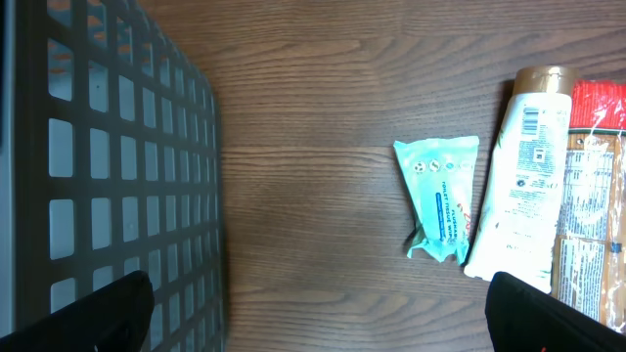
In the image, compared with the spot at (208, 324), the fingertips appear higher.
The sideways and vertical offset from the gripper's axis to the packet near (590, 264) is 252 millimeters to the right and 125 millimeters down.
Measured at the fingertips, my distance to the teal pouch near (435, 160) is 256 millimeters.
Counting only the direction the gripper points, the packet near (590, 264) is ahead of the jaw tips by 152 millimeters.
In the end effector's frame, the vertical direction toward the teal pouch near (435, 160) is down.
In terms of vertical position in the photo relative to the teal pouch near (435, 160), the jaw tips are further down.
